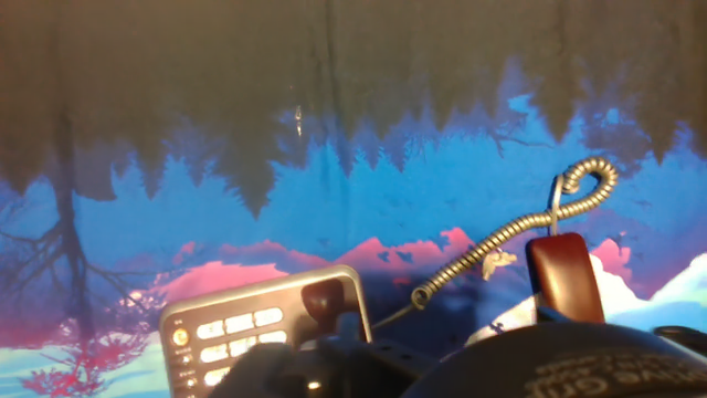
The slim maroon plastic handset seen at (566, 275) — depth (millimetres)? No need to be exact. 435 mm
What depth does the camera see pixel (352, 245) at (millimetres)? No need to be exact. 445 mm
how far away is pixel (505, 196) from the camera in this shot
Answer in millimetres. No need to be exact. 454 mm
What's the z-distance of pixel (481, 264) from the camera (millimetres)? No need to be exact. 454 mm
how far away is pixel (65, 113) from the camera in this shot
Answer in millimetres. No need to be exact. 420 mm
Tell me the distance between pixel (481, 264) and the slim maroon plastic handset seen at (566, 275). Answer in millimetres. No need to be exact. 72 mm
